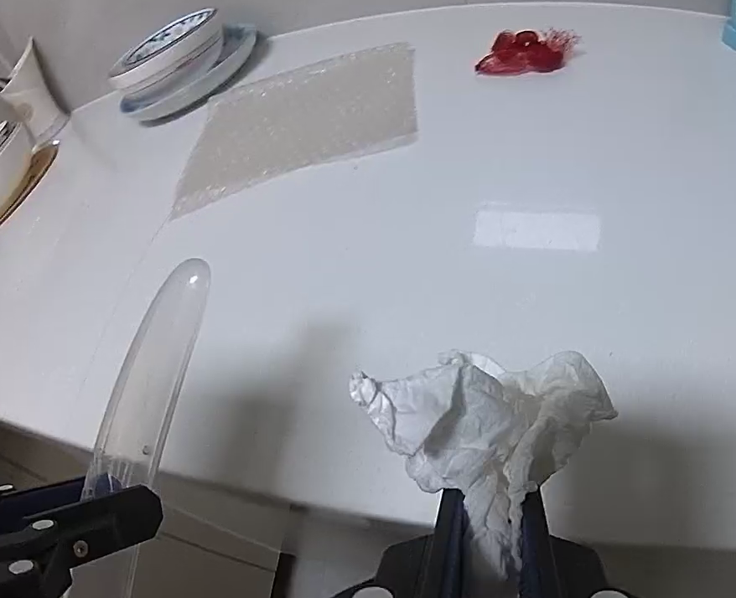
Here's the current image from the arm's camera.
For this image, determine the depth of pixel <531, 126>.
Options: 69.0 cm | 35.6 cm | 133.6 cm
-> 35.6 cm
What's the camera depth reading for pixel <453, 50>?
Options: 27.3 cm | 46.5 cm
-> 46.5 cm
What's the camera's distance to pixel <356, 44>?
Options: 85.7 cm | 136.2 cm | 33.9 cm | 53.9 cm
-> 53.9 cm
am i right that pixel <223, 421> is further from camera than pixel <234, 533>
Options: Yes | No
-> No
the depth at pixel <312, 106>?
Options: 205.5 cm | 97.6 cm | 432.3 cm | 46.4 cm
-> 46.4 cm
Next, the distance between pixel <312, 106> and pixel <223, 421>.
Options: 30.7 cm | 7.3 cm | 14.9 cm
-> 30.7 cm
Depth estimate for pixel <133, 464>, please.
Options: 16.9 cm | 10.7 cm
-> 16.9 cm
